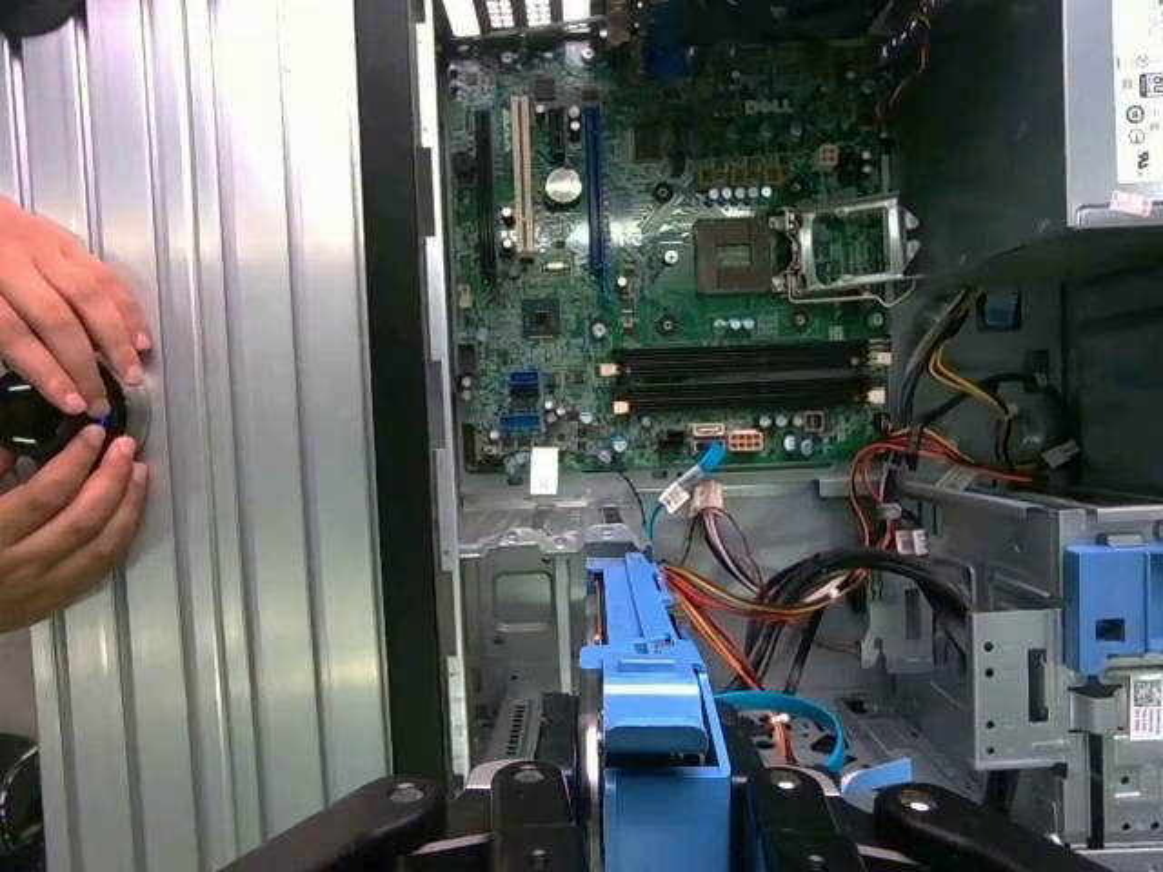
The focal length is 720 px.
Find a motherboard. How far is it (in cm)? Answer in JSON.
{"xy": [636, 182], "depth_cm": 40.5}
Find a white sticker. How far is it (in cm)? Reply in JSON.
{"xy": [1136, 153], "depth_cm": 26.4}
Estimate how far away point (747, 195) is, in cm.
40.3
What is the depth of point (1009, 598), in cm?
29.9
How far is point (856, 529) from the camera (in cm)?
42.4
